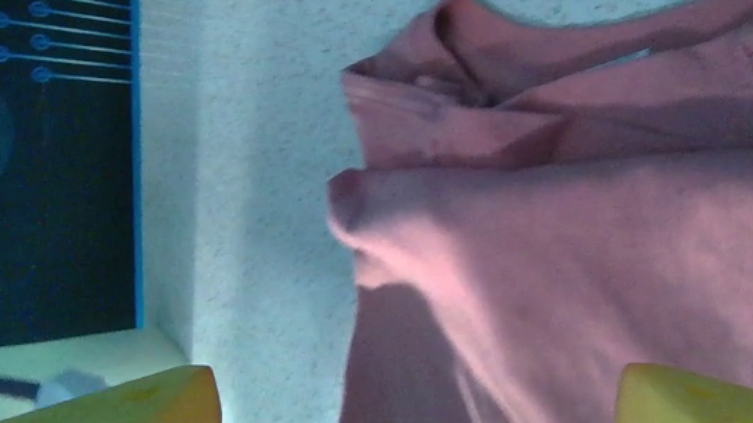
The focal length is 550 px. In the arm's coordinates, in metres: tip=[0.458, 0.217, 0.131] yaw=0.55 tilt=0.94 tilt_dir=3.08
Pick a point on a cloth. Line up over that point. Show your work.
Cloth: pixel (563, 215)
Going straight down, the gripper lands at: (668, 312)
Error right in the image ≈ -0.026 m
Error up in the image ≈ 0.028 m
Image right, in the arm's axes = (cos(yaw), sin(yaw)) = (cos(0.55), sin(0.55)) = (0.853, 0.523)
Image up, in the arm's axes = (-sin(yaw), cos(yaw)) = (-0.523, 0.853)
Move = error right · image right + error up · image up = -0.026 · (0.853, 0.523) + 0.028 · (-0.523, 0.853) = (-0.037, 0.010) m
New position = tip + move = (0.458, 0.217) + (-0.037, 0.010) = (0.421, 0.227) m
Length of the move = √((-0.037)² + 0.010²) = 0.038 m
Lined up before the move (within 0.02 m)? 0.038 ≥ 0.02, so no
